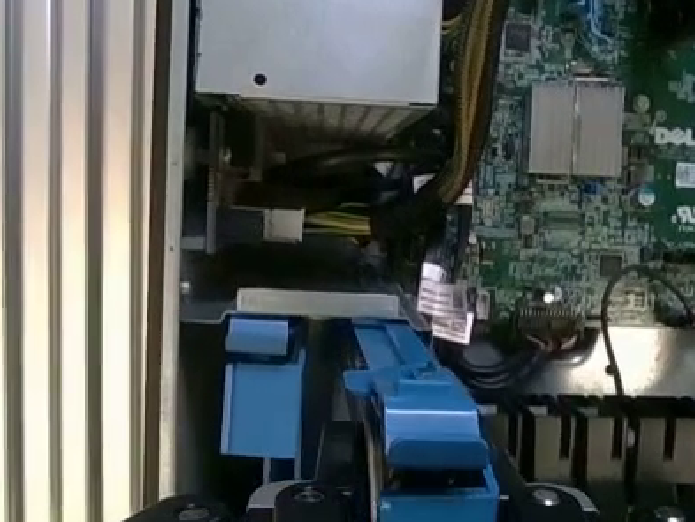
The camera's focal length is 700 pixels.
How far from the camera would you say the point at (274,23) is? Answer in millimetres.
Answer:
175 mm
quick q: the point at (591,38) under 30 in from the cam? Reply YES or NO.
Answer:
YES
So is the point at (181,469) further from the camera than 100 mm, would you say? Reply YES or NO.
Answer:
YES
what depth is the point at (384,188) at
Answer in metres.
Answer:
0.281 m
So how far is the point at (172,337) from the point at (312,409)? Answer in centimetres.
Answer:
5.5 cm
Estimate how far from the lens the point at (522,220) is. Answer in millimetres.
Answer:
330 mm
